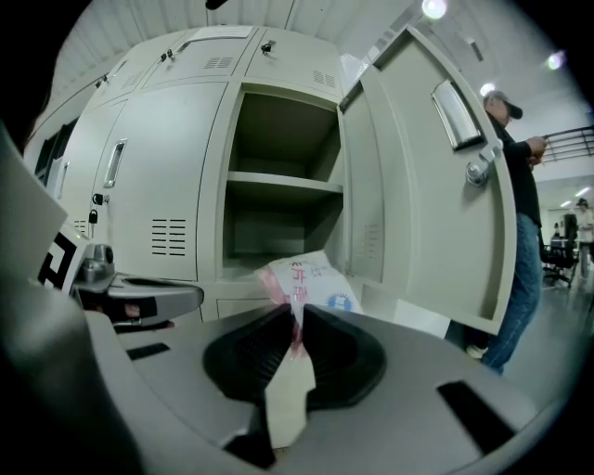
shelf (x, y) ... (284, 184)
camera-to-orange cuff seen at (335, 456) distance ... Not in this picture.
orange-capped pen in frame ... False.
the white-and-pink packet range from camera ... 13.2 cm.
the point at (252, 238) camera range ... 61.8 cm.
